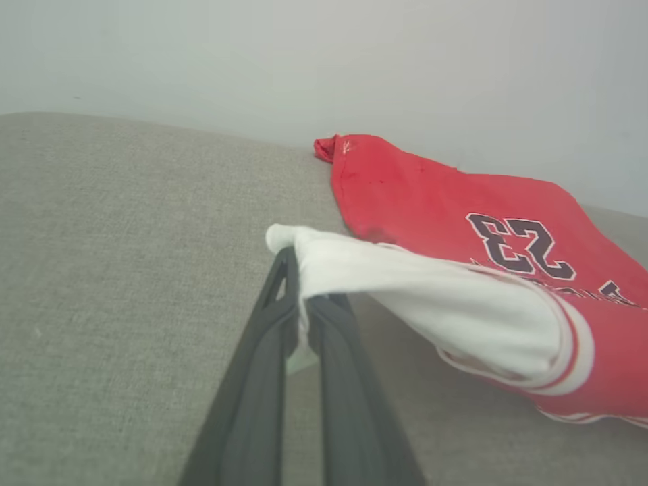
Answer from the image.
Question: How far from the camera would you say the surface at (641, 208) is, in cm? Digits only.
Answer: 68.6

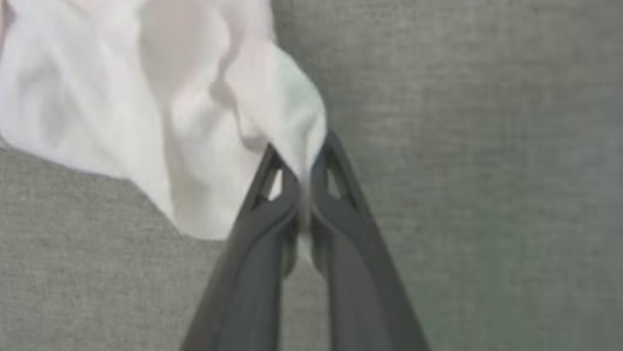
Question: How far from the camera would you say the surface at (514, 292) is, in cm? Digits only.
Answer: 12.4

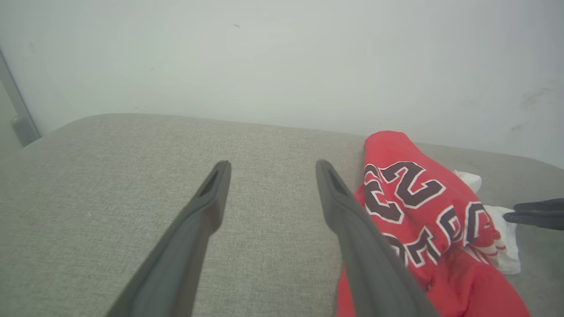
Question: How far from the camera would you say the surface at (198, 205) is, in cm? Digits only.
Answer: 7.6

